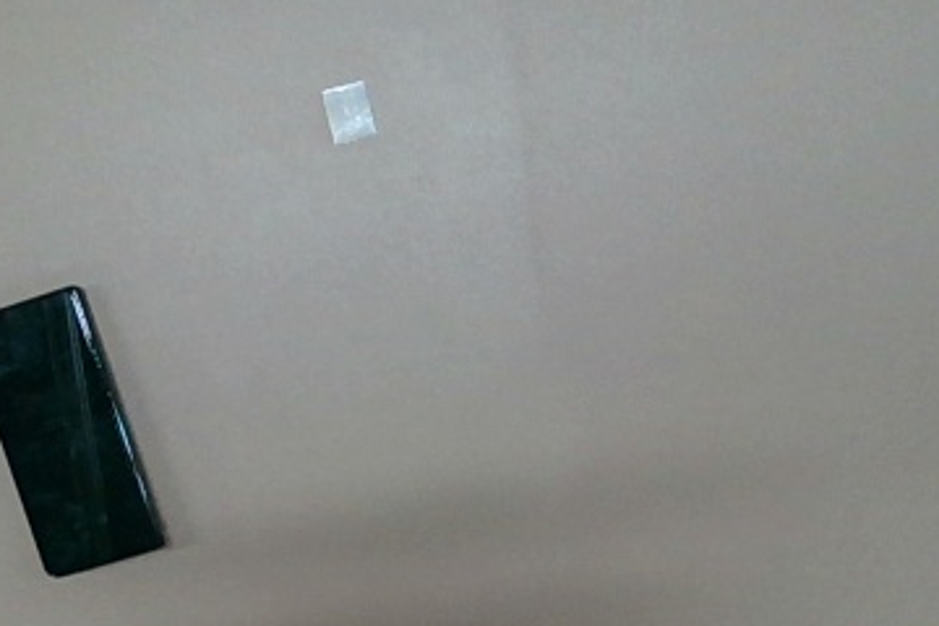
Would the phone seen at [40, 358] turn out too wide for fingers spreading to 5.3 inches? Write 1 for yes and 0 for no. 0
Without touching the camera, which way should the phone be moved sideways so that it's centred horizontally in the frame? Right
